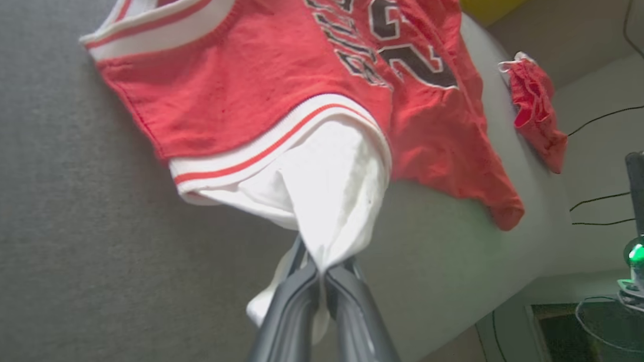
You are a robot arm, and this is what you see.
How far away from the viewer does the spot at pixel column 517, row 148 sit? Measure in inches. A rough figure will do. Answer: ~17 inches
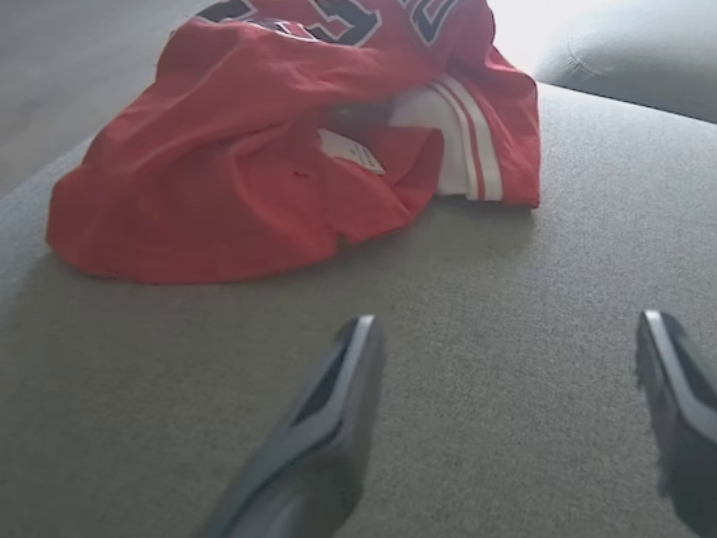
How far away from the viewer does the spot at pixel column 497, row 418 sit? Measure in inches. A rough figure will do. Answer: ~9 inches
